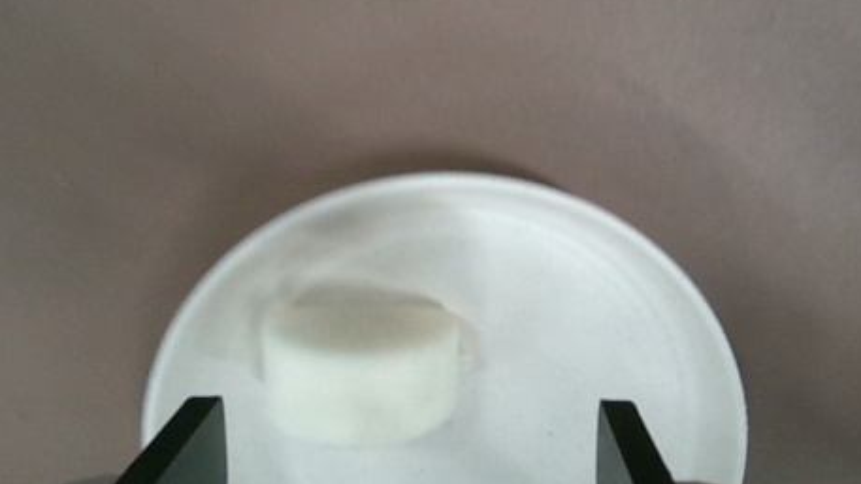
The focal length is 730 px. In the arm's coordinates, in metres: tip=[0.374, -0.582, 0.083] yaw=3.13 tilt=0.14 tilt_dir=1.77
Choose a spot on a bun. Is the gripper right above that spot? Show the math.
Bun: at (364, 364)
Where the gripper would land: (418, 306)
Gap right in the picture ≈ -0.016 m
Gap up in the picture ≈ -0.011 m
Picture right, in the arm's axes = (cos(yaw), sin(yaw)) = (cos(3.13), sin(3.13)) = (-1.000, 0.012)
Picture up, in the arm's axes = (-sin(yaw), cos(yaw)) = (-0.012, -1.000)
Move = gap right × picture right + gap up × picture up = -0.016 × (-1.000, 0.012) + (-0.011) × (-0.012, -1.000) = (0.016, 0.011) m
Goal = tip + move = (0.374, -0.582) + (0.016, 0.011) = (0.390, -0.571) m
Length of the move = √(0.016² + 0.011²) = 0.019 m
Lined up (within 0.02 m)? 0.019 < 0.02, so yes
